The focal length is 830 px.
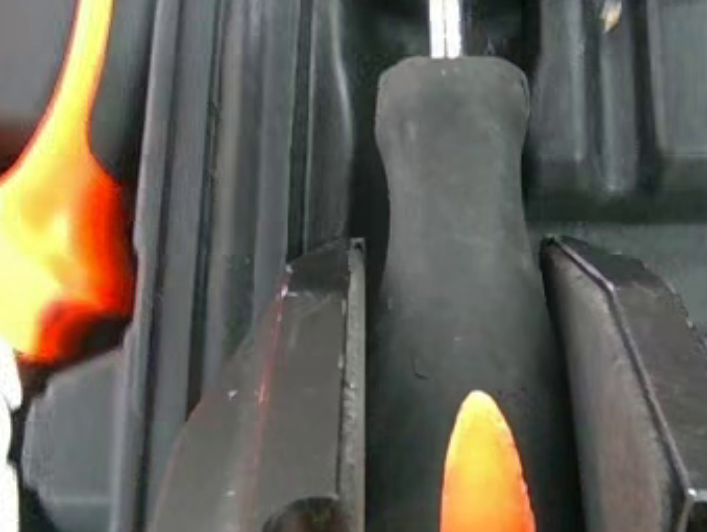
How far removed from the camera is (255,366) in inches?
2.92

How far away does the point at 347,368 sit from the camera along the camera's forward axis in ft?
0.234

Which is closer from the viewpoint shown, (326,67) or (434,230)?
(434,230)

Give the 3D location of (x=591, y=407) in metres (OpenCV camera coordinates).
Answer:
(0.021, 0.013, 0.074)

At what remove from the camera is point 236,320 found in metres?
0.101

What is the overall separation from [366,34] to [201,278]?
0.134 ft

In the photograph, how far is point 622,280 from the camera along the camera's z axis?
0.267 feet

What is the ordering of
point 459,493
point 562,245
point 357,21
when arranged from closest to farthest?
point 459,493
point 562,245
point 357,21

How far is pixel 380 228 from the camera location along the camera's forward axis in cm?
9.2

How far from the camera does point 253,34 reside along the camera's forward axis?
108 mm

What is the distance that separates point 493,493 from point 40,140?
78 mm

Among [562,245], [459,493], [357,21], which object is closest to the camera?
[459,493]

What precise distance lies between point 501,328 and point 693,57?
0.161 ft

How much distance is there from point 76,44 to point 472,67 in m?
0.056

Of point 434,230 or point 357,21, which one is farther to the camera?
point 357,21

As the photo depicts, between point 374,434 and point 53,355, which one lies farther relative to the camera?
point 53,355

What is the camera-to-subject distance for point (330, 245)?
94 mm

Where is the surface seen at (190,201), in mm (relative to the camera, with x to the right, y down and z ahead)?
(-20, -8, 105)

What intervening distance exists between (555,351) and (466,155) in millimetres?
23

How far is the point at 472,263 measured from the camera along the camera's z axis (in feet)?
0.273

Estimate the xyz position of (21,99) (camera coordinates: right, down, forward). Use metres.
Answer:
(-0.048, -0.024, 0.121)

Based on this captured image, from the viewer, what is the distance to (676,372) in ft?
0.222
